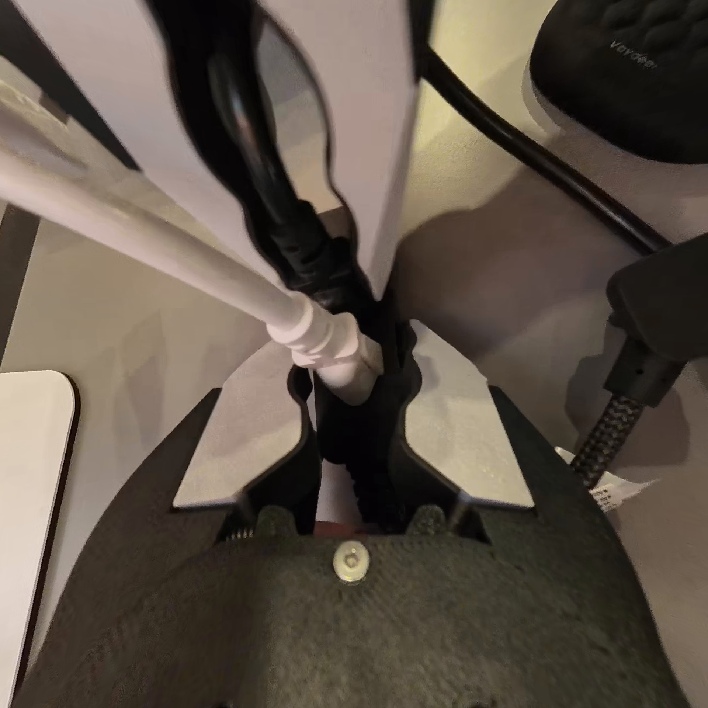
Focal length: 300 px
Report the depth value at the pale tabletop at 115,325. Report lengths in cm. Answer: about 19.6cm
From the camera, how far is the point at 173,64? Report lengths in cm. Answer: about 6.0cm
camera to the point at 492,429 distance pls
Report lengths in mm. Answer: about 77mm
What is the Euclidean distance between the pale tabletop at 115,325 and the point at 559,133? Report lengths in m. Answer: about 0.283m
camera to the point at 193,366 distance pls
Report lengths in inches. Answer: about 6.9in
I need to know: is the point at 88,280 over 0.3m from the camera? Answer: no
